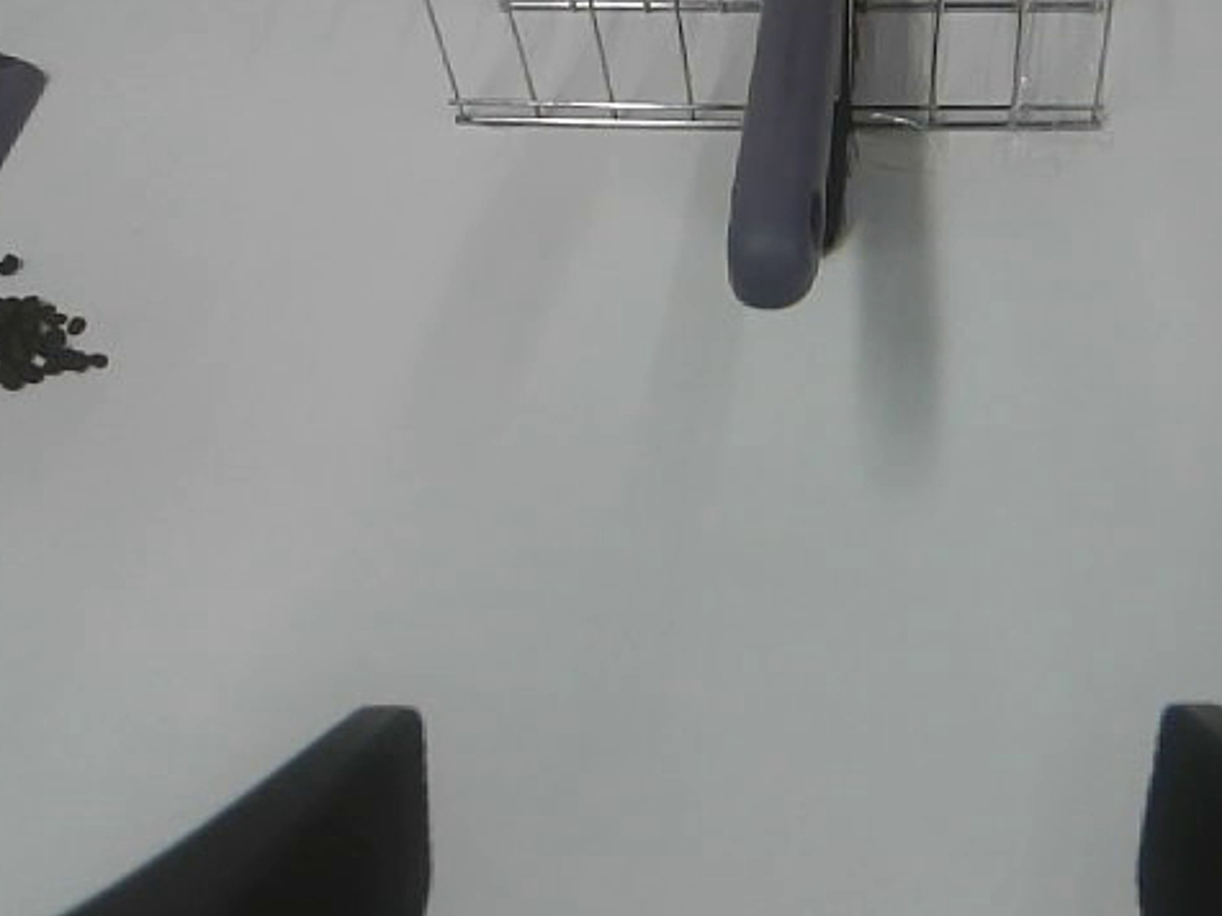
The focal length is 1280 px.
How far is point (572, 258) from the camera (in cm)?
55.2
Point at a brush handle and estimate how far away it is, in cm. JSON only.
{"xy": [775, 217], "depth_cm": 37.9}
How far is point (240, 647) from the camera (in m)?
0.467
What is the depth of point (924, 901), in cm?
40.9
